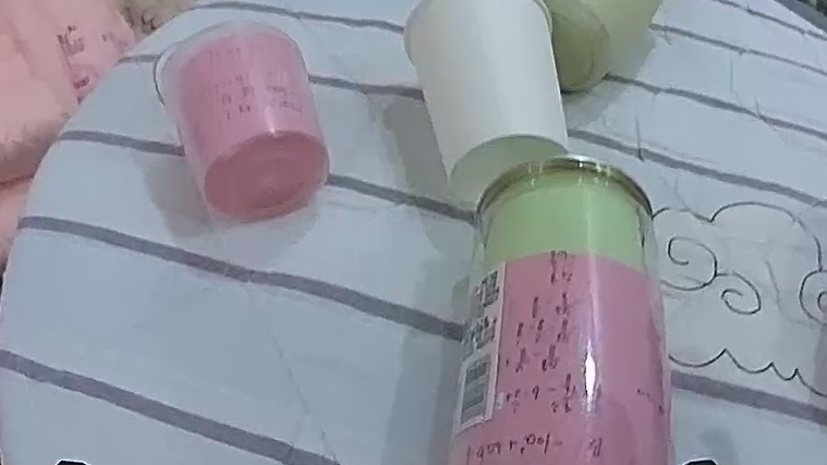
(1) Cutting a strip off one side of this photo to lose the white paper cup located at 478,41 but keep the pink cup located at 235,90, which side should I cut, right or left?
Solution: Right
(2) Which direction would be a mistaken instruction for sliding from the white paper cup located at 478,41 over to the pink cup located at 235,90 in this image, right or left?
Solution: Right
